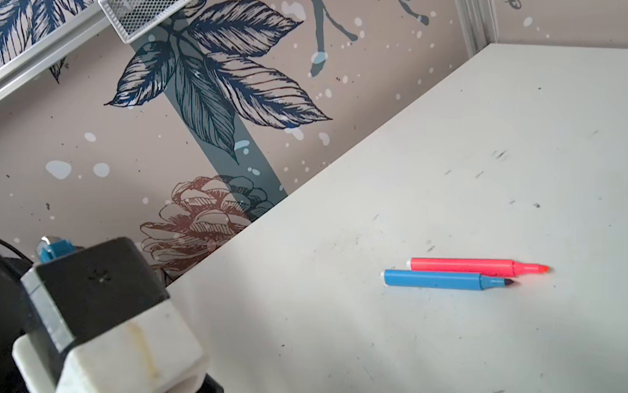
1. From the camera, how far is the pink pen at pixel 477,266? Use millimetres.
About 370 mm
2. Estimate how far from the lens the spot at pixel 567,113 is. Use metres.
About 0.491 m
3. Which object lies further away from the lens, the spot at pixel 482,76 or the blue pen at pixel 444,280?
The spot at pixel 482,76
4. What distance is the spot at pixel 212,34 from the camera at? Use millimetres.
About 594 mm
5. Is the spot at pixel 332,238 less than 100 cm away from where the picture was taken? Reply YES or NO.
YES
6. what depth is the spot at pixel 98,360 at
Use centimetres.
About 8.4 cm
